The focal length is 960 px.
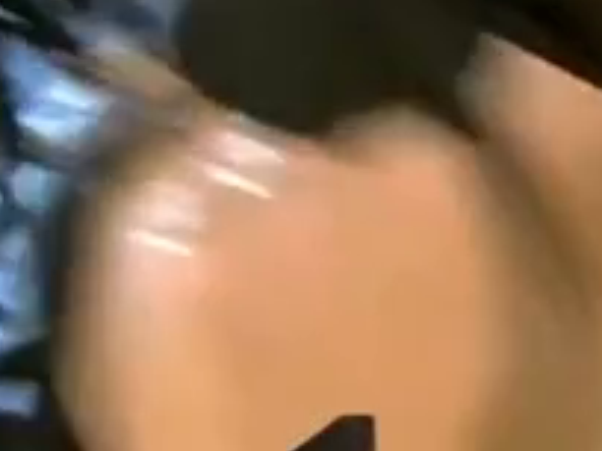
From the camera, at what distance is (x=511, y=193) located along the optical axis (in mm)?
344

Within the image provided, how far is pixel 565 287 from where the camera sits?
29.8cm

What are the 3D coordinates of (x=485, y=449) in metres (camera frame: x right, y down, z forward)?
(0.056, 0.067, 0.279)

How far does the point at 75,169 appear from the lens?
0.624 metres

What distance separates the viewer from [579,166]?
328mm

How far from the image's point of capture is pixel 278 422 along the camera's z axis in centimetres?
34.9

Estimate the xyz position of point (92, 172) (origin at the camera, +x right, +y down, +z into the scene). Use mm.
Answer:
(-123, -31, 610)

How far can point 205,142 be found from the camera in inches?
21.08

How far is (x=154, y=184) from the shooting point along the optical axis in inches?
21.35

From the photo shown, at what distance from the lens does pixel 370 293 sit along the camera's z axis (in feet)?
1.184

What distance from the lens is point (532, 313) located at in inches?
11.82
